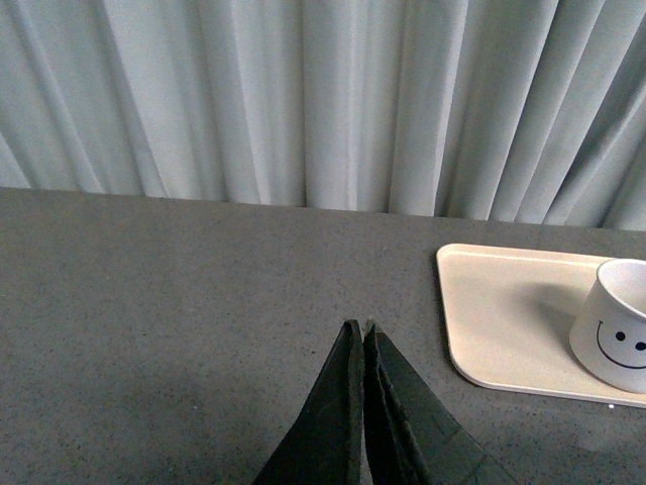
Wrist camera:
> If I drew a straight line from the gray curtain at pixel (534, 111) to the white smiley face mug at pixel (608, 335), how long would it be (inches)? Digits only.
11.8
